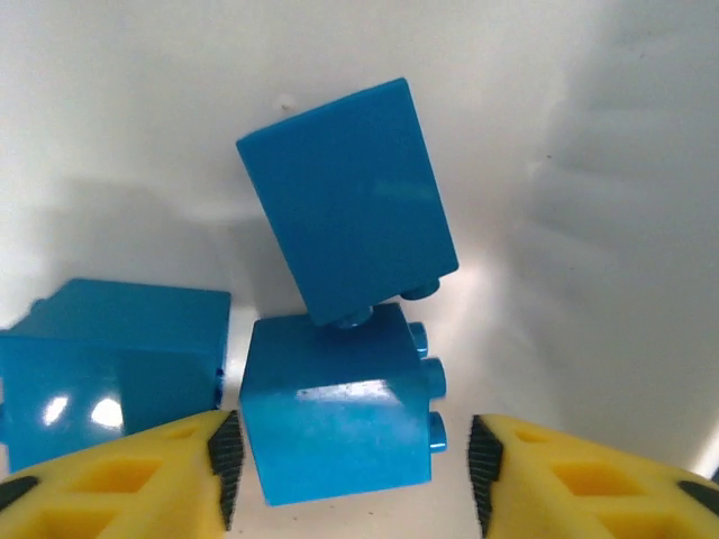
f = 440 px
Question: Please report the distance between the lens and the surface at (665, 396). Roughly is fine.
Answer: 3 inches

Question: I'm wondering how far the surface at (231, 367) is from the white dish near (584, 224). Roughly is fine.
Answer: 4 inches

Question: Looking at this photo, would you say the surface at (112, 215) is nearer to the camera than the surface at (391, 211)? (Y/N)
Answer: N

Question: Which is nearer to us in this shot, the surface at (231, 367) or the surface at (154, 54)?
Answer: The surface at (154, 54)

